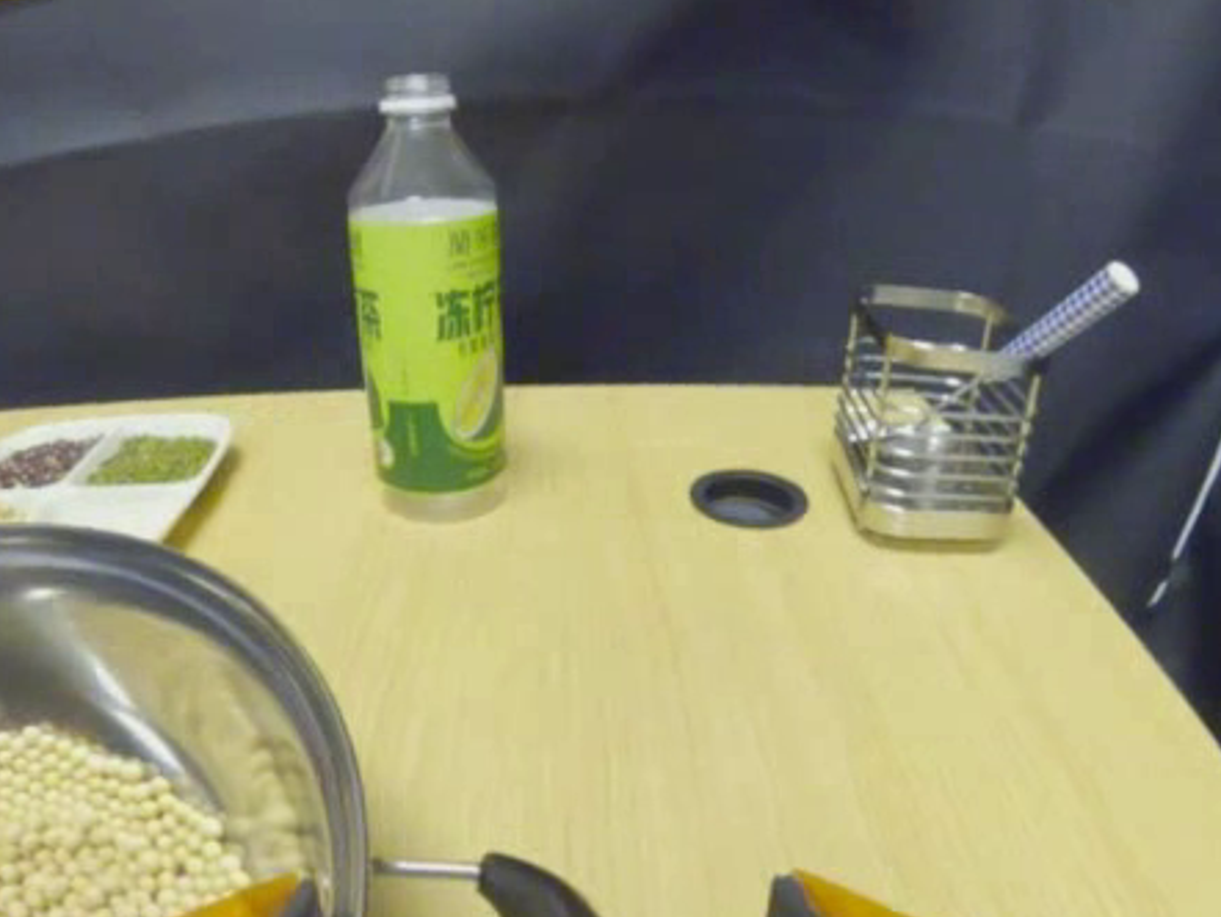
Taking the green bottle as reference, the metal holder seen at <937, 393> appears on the right side in the photo.
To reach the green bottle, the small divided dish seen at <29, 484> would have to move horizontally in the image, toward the right.
